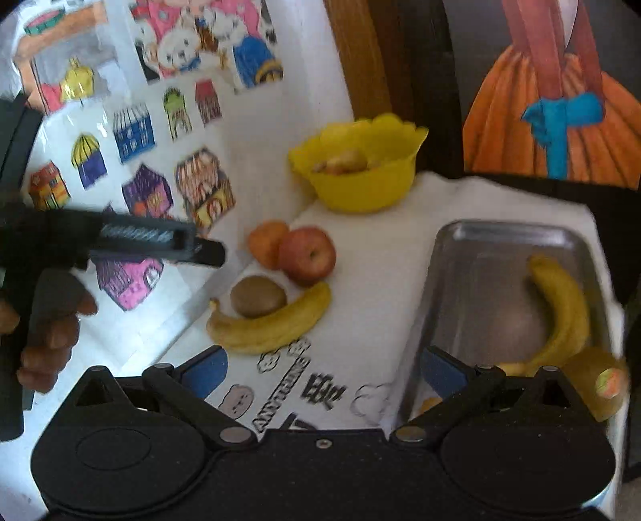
Give me the range from the camera to point [336, 266]. Answer: 39.2 cm.
How far away from the viewer does point [345, 306] sit? Answer: 33.6 cm.
Pick the nearer of point [162, 233] and point [248, 234]. Answer: Point [162, 233].
What is the true 3D distance from point [248, 234] to point [480, 71]? Answer: 64.9 cm.
Could you figure out which of point [413, 40] and point [543, 360] is farther away? Answer: Point [413, 40].
What's the depth of point [480, 71] in this frame? Answer: 51.4 cm.
